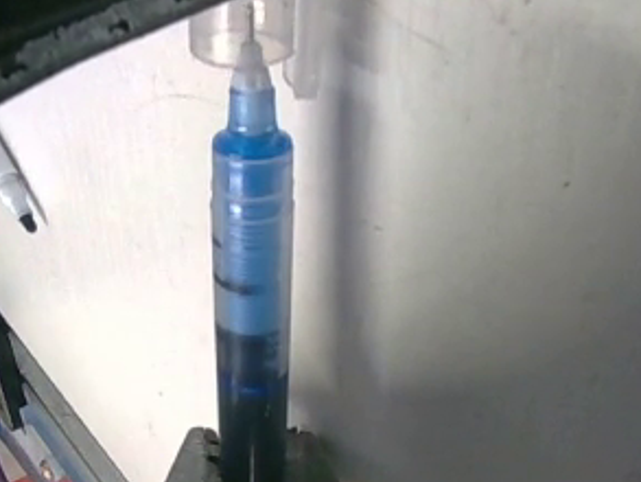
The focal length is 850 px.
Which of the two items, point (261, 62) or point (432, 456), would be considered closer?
point (261, 62)

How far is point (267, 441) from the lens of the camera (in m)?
0.114

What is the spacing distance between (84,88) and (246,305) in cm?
8.8

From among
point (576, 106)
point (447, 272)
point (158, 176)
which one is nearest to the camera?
point (576, 106)

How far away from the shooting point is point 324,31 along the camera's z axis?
10.5cm

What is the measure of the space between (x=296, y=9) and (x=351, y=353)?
4.8 centimetres

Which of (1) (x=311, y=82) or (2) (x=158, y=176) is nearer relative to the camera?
(1) (x=311, y=82)

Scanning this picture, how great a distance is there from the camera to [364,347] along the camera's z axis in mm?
121

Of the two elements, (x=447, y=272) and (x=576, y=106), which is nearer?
(x=576, y=106)

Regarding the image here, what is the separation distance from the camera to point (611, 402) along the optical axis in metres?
0.087

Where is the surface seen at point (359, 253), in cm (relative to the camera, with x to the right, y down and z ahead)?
(0.5, 0.2, 11.4)

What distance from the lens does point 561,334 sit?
0.293 feet

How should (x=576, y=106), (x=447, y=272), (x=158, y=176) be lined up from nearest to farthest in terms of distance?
(x=576, y=106), (x=447, y=272), (x=158, y=176)

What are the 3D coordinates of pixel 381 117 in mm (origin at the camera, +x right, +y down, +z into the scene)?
(7, -14, 102)

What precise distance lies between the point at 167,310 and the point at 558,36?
0.118 meters

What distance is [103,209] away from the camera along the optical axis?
0.188 m

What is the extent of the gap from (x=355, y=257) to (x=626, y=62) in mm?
49

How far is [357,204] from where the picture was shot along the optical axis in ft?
0.363

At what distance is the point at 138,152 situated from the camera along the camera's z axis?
16.1cm

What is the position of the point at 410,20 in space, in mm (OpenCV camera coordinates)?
(9, -23, 92)

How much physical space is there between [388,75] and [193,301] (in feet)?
0.264

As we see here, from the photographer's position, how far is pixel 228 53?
0.094 m

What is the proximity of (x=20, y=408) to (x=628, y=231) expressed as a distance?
342 mm
